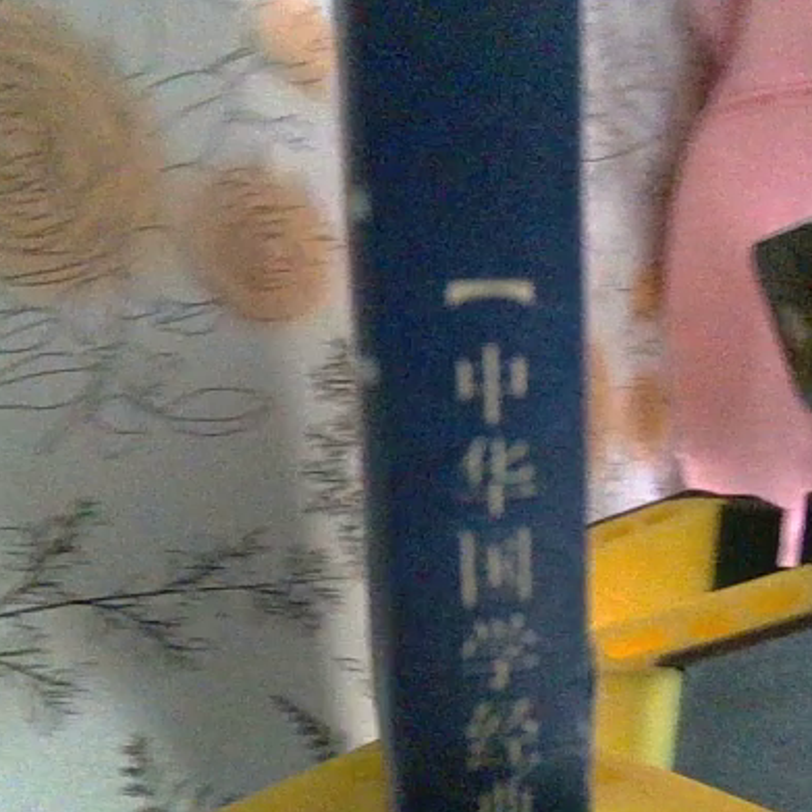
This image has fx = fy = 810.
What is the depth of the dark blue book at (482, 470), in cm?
4.5
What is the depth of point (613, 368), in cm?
24.3
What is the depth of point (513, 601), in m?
0.05
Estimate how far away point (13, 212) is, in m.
0.11
